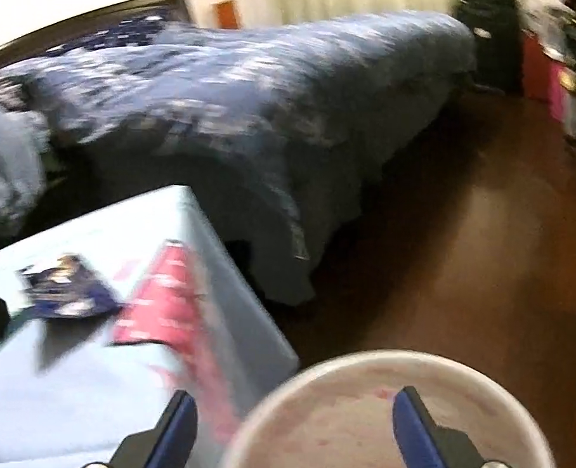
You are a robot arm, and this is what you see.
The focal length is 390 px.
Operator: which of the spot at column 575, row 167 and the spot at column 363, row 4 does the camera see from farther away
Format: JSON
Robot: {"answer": "spot at column 363, row 4"}
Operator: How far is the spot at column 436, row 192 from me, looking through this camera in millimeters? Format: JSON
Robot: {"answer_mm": 1317}
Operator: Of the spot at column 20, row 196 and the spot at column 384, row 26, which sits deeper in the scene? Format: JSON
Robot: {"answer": "spot at column 384, row 26"}
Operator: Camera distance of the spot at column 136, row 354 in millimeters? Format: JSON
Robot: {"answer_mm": 215}
